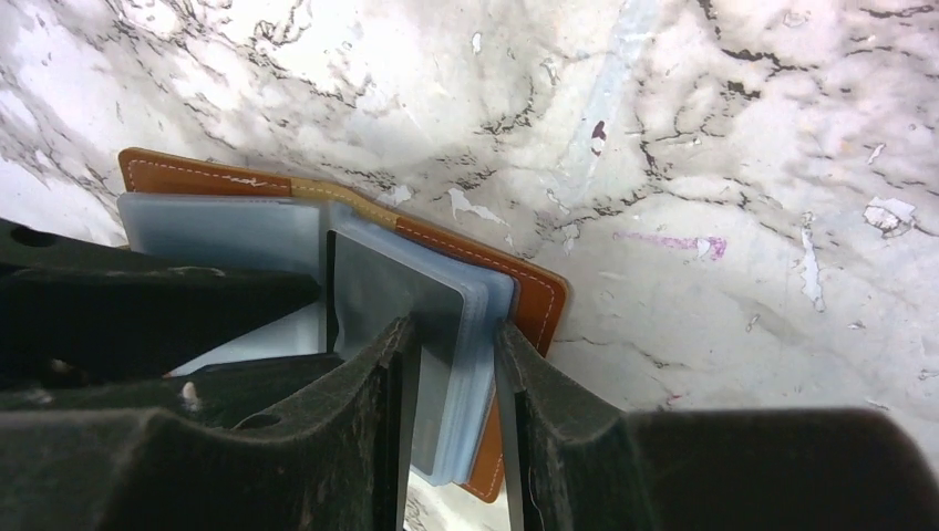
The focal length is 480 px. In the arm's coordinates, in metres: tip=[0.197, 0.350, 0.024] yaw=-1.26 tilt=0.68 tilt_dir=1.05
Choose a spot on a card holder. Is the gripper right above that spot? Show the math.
Card holder: pixel (157, 172)
Where the gripper would land: (455, 328)
Error right in the image ≈ -0.105 m
Error up in the image ≈ 0.044 m
Image right, in the arm's axes = (cos(yaw), sin(yaw)) = (cos(-1.26), sin(-1.26)) = (0.306, -0.952)
Image up, in the arm's axes = (-sin(yaw), cos(yaw)) = (0.952, 0.306)
Move = error right * image right + error up * image up = -0.105 * (0.306, -0.952) + 0.044 * (0.952, 0.306) = (0.010, 0.113) m
New position = tip + move = (0.197, 0.350) + (0.010, 0.113) = (0.207, 0.463) m
Length of the move = sqrt(0.010^2 + 0.113^2) = 0.113 m
Lined up (within 0.02 m)? 0.113 >= 0.02, so no
